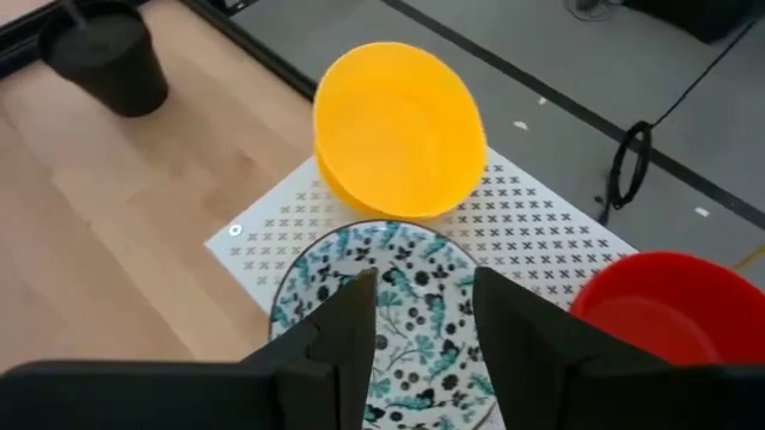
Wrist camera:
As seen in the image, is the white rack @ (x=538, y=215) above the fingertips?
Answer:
Yes.
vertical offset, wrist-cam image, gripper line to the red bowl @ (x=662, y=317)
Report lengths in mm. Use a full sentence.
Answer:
To bring the jaws onto the red bowl @ (x=662, y=317) vertically in the wrist view, the gripper should travel 95 millimeters down.
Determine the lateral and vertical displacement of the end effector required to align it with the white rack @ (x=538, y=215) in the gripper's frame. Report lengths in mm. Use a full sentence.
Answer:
Aligning the claw with the white rack @ (x=538, y=215) in the gripper's frame takes 107 millimeters to the right and 47 millimeters down.
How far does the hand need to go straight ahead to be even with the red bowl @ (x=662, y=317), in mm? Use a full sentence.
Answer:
The approach depth from the fingertips to the red bowl @ (x=662, y=317) is about 117 millimeters.
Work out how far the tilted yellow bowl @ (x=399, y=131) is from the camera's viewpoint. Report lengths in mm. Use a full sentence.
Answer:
From the viewpoint of this photo, the tilted yellow bowl @ (x=399, y=131) is 299 millimeters away.
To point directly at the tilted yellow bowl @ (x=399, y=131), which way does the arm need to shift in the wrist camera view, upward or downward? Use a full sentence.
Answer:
In the wrist camera frame, the gripper points at the tilted yellow bowl @ (x=399, y=131) by going up.
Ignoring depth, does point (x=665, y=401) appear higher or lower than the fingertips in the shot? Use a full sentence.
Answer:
Point (x=665, y=401) is lower in the shot.
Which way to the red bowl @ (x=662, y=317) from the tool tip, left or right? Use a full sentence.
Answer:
To line up with the red bowl @ (x=662, y=317), the gripper must shift right.
